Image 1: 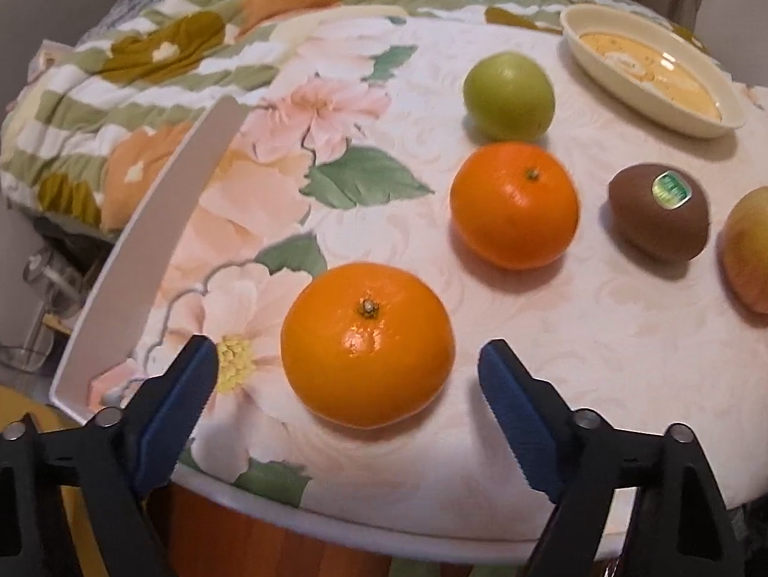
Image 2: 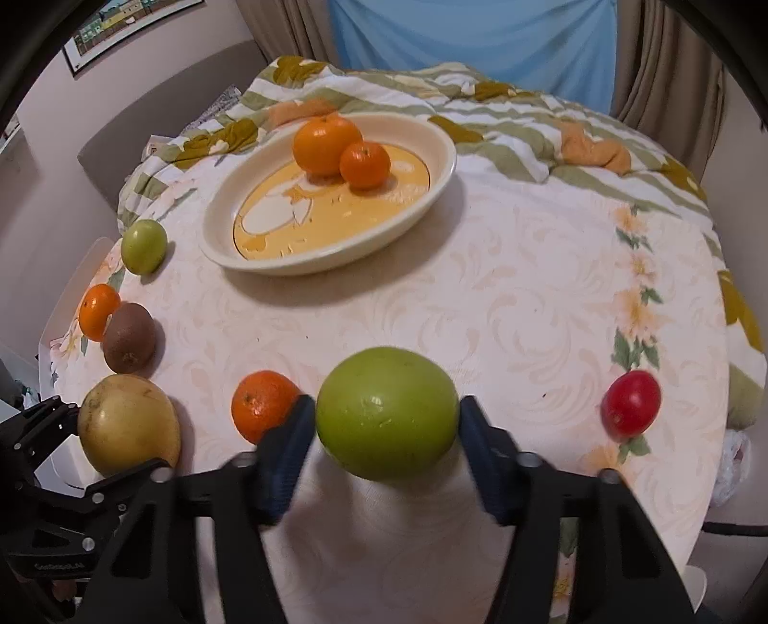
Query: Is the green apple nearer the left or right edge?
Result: left
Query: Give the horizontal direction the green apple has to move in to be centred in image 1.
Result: left
